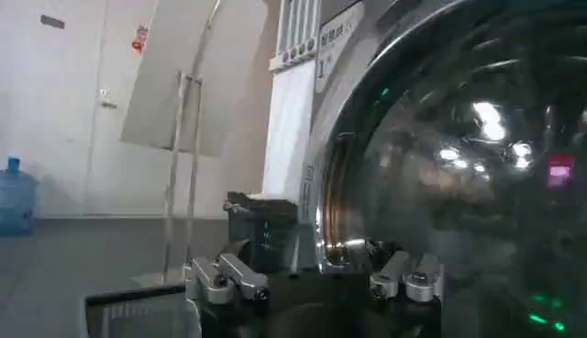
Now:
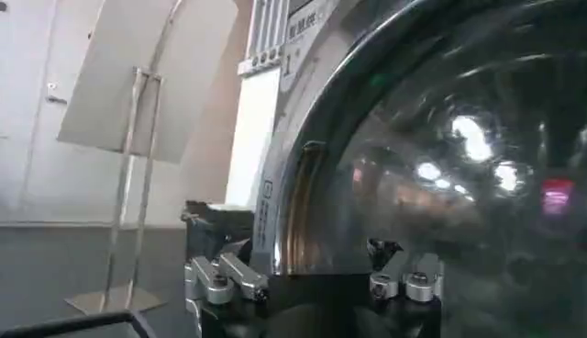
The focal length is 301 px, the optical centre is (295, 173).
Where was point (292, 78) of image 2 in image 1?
[325, 79]
